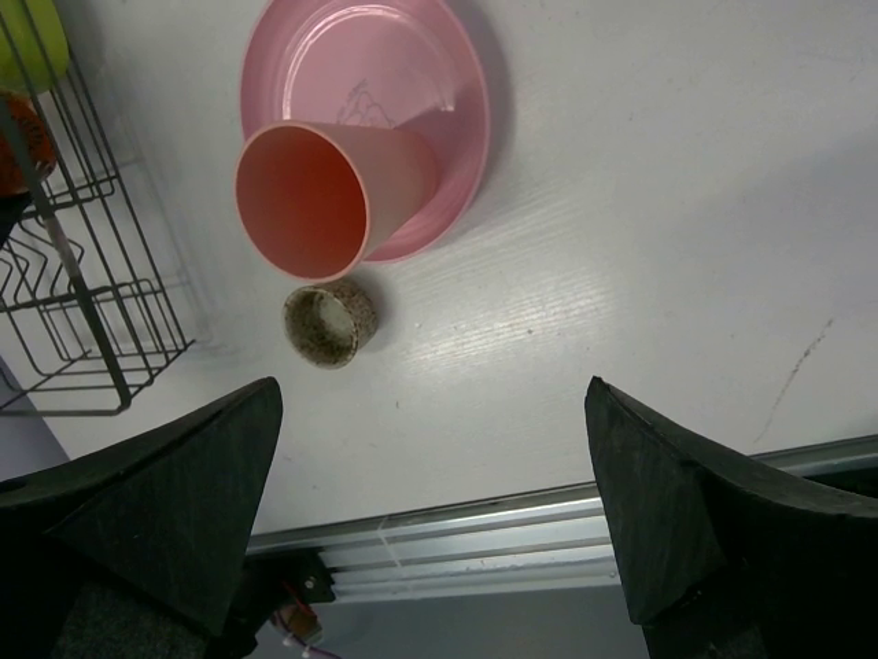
distance, fingertips to the pink tumbler - 10.0 inches
range to the plate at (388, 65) from gripper tips - 11.8 inches
